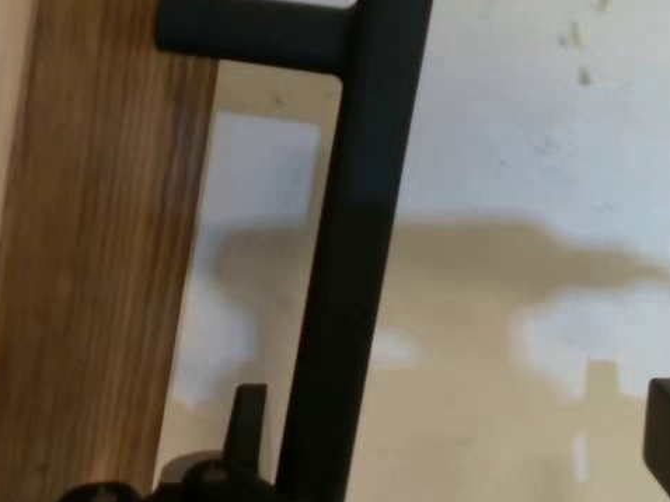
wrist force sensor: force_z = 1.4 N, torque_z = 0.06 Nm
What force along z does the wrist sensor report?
The wrist sensor reports a z force of 1.4 N.
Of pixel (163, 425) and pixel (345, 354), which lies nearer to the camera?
pixel (345, 354)
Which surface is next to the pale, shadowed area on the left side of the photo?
A brown wood-grain surface is next to the pale area.
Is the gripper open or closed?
It looks open.
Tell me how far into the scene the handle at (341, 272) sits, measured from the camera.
0.156m
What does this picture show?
A close-up from a robot or hand-held gripper shows a black bar-shaped handle in front of a pale surface with shadows on it, beside a strip of brown wood grain.
